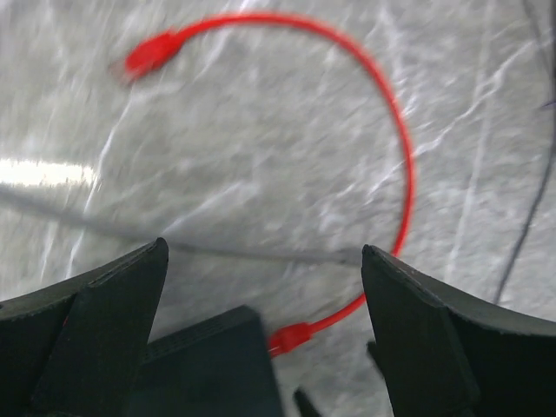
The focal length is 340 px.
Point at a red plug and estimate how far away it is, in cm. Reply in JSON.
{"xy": [153, 52], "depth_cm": 18.3}
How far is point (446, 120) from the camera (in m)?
0.30
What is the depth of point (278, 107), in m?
0.23
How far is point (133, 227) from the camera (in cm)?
18.9
